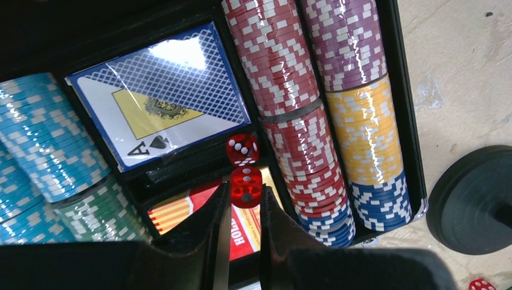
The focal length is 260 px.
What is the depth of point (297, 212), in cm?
18.6
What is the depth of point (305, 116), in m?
0.150
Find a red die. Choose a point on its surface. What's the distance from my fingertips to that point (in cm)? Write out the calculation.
Where the fingertips would meet: at (246, 190), depth ≈ 14.8 cm
Red die: at (242, 148), depth ≈ 16.7 cm
Forward = object depth - fingertip depth = 16.7 - 14.8 = 1.9 cm
Right of the fingertips ≈ -0.3 cm
Down from the fingertips ≈ -2.4 cm
Straight-line distance = √(forward² + right² + down²) = √(1.9² + (-0.3)² + (-2.4)²) = 3.1 cm
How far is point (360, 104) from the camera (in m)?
0.154
